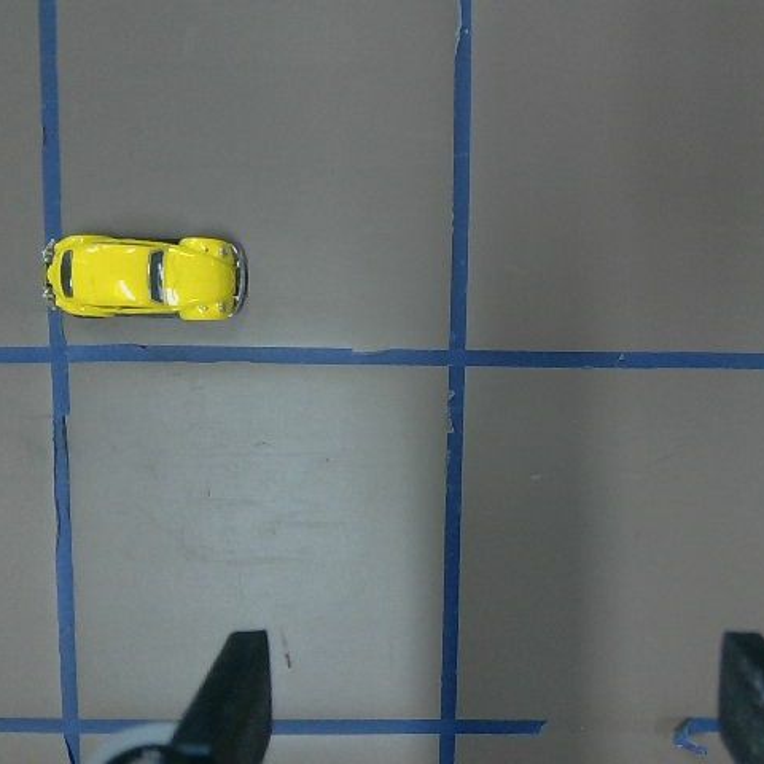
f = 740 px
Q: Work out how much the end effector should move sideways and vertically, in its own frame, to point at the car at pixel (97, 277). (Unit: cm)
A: 20.1 to the left, 8.8 up
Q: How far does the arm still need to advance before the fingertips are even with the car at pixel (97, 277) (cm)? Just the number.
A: 26.0
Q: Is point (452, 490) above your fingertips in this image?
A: yes
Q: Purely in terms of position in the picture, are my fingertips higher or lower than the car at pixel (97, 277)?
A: lower
